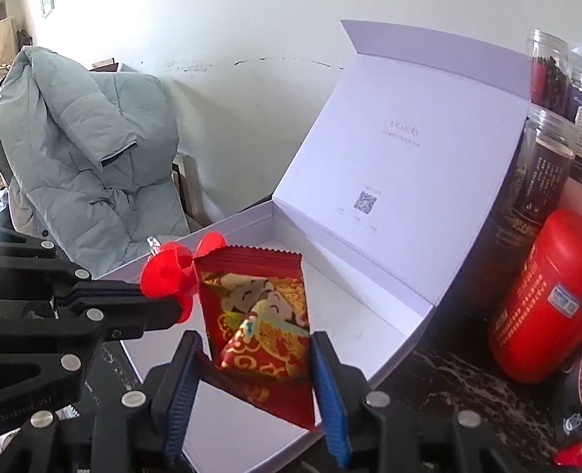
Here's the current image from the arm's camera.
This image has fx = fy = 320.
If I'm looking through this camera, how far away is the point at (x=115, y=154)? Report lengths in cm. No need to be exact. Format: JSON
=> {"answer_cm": 63}
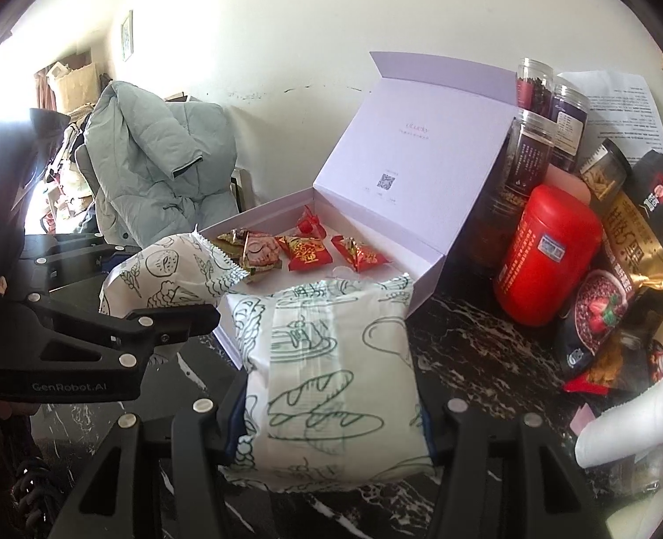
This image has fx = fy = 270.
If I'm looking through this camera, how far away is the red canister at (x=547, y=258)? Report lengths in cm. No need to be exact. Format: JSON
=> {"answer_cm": 21}
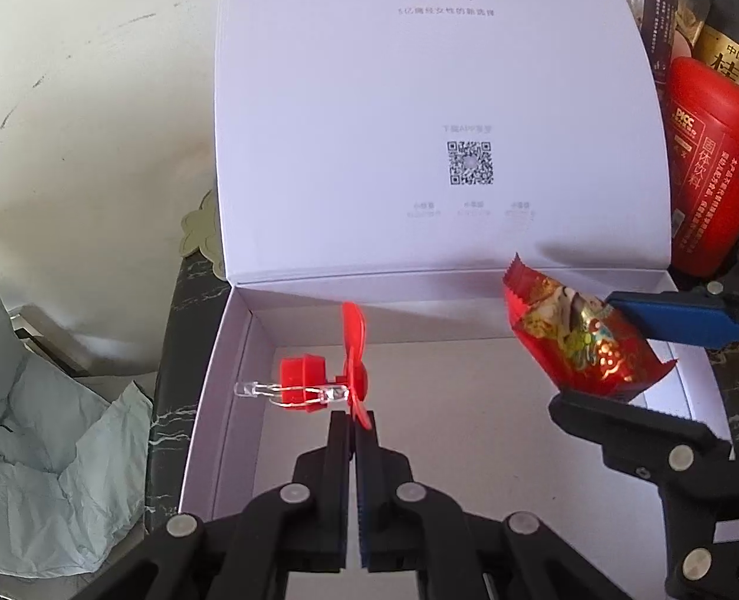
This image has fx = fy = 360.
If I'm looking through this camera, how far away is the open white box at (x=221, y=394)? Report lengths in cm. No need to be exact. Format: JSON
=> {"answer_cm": 14}
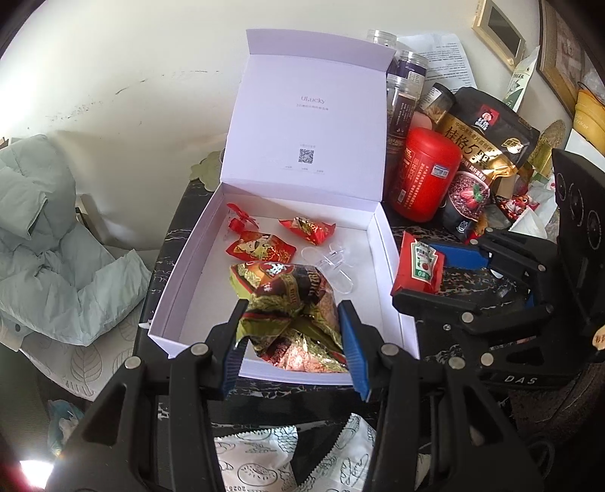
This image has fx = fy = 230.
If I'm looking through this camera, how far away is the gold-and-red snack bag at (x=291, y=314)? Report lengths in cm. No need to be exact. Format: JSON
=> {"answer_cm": 11}
